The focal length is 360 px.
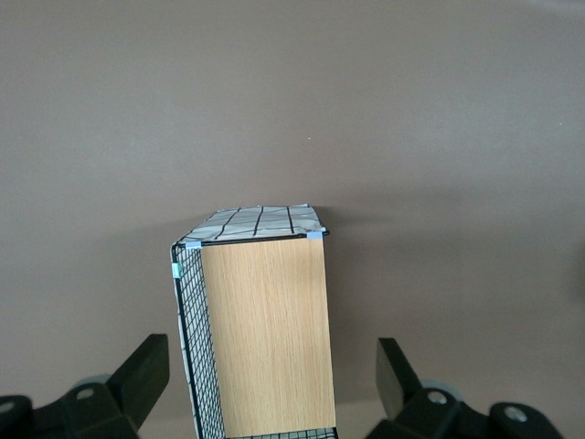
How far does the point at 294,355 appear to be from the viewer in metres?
0.408

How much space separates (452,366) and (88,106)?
2.364ft

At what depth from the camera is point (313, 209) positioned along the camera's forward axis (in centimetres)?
55.0

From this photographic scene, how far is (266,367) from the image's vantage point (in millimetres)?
408

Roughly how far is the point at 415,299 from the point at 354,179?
0.735 feet

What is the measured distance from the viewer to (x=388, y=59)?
1.726ft

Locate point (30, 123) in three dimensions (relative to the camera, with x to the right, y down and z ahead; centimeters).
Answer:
(-39.7, -15.2, 53.0)

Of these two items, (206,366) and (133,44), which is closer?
(206,366)

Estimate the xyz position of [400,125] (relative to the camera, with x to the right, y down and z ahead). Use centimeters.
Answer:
(16.2, -15.1, 54.2)

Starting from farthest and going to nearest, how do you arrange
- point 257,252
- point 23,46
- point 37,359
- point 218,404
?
point 37,359 > point 23,46 > point 218,404 > point 257,252

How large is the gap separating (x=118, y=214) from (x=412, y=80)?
0.496 meters

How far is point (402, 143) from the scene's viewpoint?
0.546 m

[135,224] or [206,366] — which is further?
[135,224]

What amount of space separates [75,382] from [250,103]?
1.815 feet

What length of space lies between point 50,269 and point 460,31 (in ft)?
2.392

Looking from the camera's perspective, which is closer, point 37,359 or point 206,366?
point 206,366

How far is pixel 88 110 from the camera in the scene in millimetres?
528

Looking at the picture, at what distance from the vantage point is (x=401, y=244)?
0.571 meters

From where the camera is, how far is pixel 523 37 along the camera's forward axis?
0.527 m

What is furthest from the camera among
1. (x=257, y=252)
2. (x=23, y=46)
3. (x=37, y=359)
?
(x=37, y=359)

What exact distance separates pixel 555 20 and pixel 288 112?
0.418 m

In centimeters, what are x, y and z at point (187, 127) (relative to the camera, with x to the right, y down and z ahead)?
(-16.2, -14.6, 53.4)

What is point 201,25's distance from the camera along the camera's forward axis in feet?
1.686
